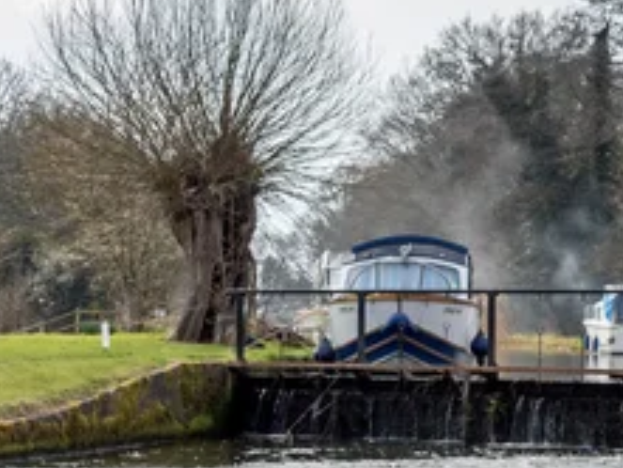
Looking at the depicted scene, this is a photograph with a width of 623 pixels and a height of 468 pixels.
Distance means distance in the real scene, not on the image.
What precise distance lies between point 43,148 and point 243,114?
17.5 ft

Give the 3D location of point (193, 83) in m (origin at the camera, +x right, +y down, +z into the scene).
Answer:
(-2.29, -2.92, 32.09)

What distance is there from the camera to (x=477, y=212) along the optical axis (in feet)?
193

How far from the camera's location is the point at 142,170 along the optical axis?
32.2 metres

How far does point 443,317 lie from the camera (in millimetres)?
26582

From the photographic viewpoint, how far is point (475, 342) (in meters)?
27.4

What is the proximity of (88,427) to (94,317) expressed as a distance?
93.1 feet

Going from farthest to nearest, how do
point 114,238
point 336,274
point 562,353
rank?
point 562,353 → point 114,238 → point 336,274

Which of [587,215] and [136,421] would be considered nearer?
[136,421]

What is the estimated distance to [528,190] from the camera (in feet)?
186

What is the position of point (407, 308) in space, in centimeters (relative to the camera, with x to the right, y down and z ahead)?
(155, 120, 2629)

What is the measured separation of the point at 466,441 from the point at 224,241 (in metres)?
11.7

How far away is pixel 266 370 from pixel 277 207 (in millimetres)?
11561

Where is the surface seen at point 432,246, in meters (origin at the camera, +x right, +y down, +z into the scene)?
(2.14, 0.22, 28.78)

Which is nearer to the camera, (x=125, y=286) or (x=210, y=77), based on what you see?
(x=210, y=77)

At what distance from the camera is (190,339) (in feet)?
107

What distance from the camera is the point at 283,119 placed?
32710mm

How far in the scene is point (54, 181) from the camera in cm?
3610

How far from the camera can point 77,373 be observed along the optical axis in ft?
74.4

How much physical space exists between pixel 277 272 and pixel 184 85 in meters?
42.2

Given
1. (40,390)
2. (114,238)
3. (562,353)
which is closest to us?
(40,390)

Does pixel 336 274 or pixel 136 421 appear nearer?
pixel 136 421

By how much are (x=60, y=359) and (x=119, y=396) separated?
2774 mm
